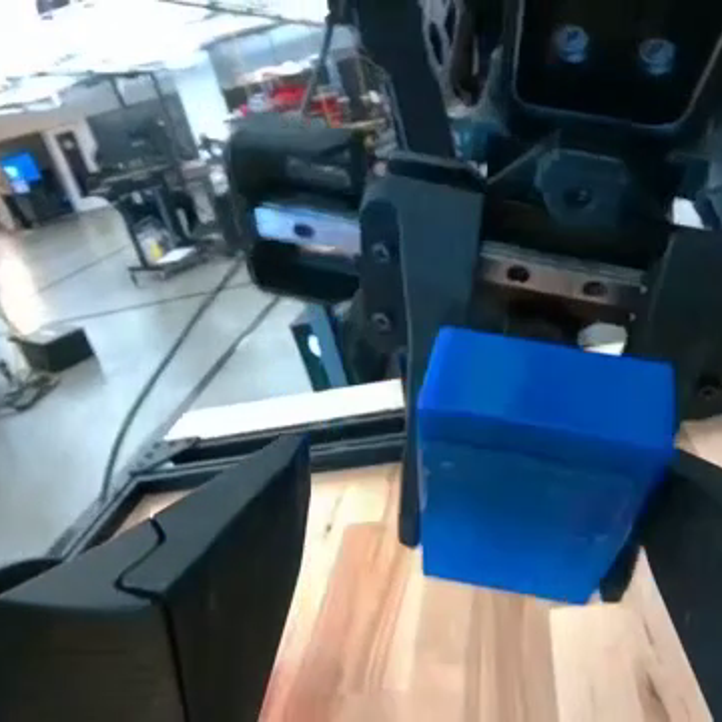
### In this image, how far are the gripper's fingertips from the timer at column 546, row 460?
approx 22 mm

